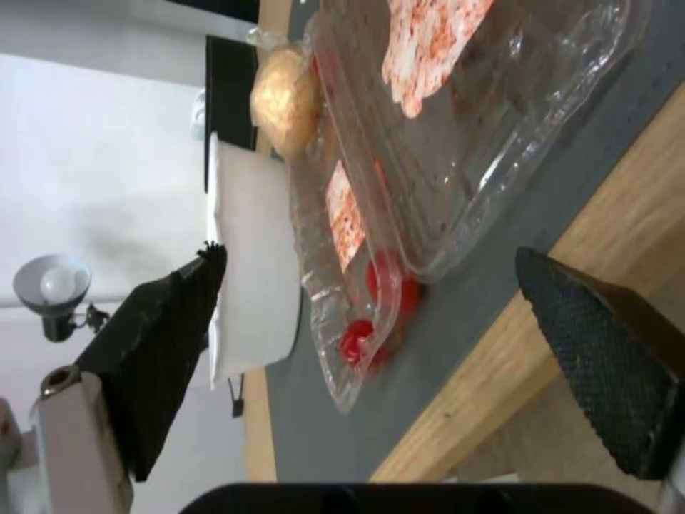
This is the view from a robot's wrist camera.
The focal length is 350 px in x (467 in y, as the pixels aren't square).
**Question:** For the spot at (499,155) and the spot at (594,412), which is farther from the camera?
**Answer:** The spot at (499,155).

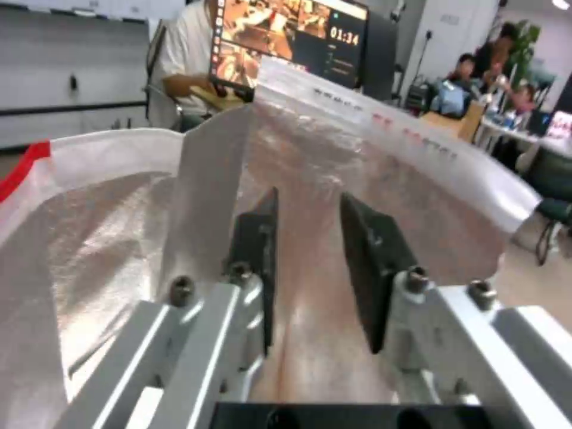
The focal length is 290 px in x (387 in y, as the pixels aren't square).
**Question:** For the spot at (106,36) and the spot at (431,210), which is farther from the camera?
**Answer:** The spot at (106,36).

